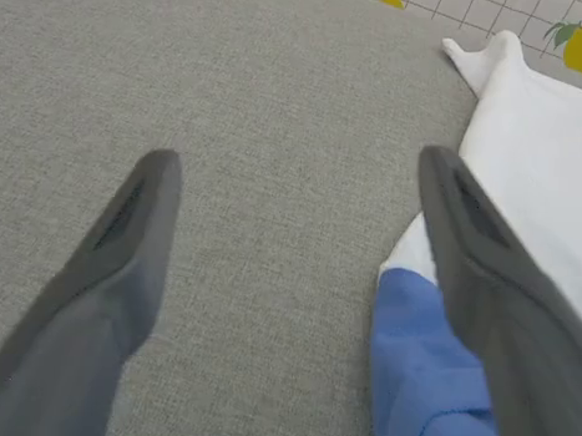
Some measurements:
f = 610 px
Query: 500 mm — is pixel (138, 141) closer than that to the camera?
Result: Yes
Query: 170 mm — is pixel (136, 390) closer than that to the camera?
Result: No
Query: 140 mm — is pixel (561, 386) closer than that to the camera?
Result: Yes
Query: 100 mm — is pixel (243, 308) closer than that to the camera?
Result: No
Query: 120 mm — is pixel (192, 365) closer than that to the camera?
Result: No
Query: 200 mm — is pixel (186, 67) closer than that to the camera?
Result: No
